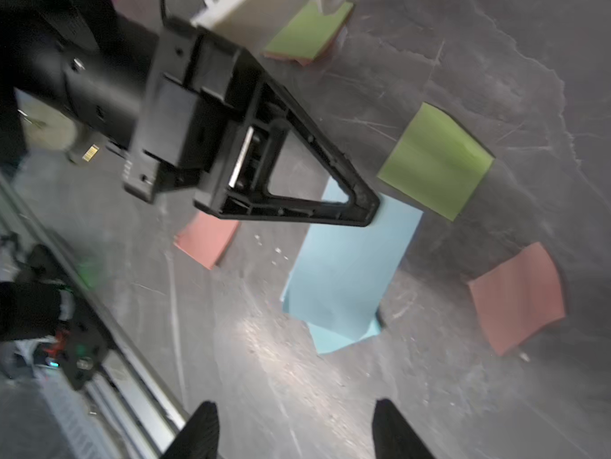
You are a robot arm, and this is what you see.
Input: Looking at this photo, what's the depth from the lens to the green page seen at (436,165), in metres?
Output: About 0.258 metres.
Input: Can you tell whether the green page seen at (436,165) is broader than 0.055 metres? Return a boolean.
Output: True
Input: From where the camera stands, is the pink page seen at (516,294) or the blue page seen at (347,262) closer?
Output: The blue page.
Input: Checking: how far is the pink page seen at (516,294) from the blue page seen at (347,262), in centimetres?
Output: About 15.5 centimetres.
